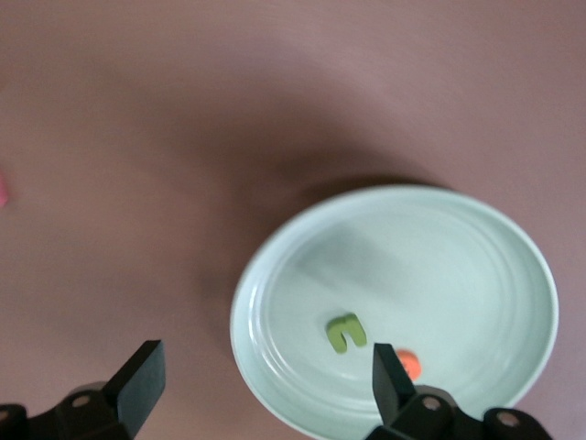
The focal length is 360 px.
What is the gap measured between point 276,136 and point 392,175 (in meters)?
0.072

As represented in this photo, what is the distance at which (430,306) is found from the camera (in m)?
0.236

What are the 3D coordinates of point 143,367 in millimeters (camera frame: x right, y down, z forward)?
(-56, 53, 129)

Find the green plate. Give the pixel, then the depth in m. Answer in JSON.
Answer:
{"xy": [457, 247], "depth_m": 0.219}

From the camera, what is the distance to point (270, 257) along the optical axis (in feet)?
0.684

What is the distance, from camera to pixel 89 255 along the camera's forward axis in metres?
0.242

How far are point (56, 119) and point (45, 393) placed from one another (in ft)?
0.748

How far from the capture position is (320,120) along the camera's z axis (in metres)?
0.201

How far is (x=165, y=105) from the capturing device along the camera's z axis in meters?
0.203

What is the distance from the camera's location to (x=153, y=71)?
0.197 meters

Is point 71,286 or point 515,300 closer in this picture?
point 515,300

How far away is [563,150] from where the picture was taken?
0.199m

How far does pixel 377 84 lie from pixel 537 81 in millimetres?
84

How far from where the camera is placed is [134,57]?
19.5 centimetres

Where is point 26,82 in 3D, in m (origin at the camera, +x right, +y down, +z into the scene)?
(-0.156, -0.080, 0.203)

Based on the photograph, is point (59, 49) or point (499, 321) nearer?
point (59, 49)

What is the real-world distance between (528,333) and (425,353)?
0.066m

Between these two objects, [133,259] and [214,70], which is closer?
[214,70]
